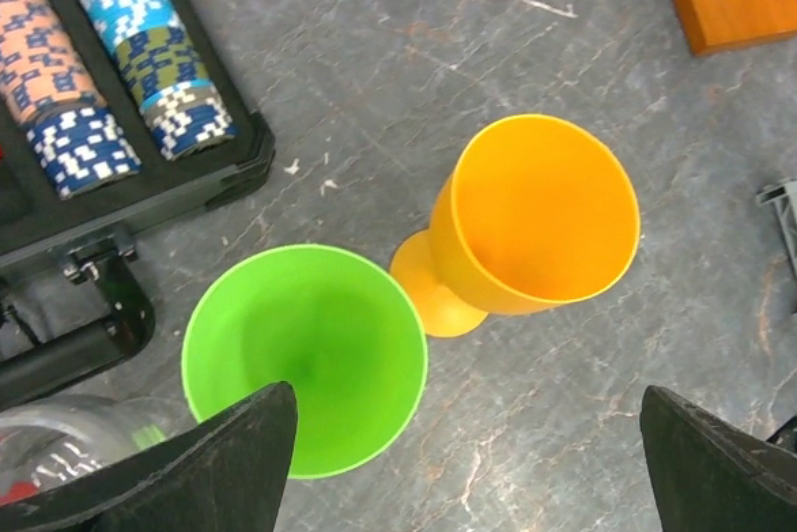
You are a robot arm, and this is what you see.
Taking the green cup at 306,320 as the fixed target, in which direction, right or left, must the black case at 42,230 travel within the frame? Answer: right
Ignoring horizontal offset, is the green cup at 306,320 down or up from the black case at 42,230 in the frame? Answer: down
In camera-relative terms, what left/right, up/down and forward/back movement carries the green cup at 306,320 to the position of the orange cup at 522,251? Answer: 108 millimetres right, 39 millimetres up, 40 millimetres forward
